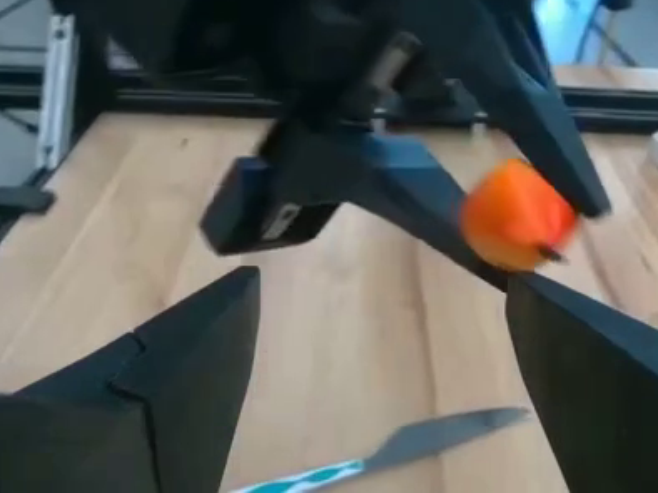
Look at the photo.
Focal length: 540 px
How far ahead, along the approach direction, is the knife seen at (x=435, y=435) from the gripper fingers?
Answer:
Projected onto the approach axis, the distance from the fingertips to the knife seen at (x=435, y=435) comes to 14.9 cm.
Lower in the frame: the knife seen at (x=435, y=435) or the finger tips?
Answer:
The knife seen at (x=435, y=435) is lower in the frame.
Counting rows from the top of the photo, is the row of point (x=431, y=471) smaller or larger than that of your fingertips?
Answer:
The row number is larger for point (x=431, y=471).
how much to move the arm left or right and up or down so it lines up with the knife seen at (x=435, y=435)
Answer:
Lining the jaws up with the knife seen at (x=435, y=435) requires a translation of 4.3 cm right and 18.5 cm down.
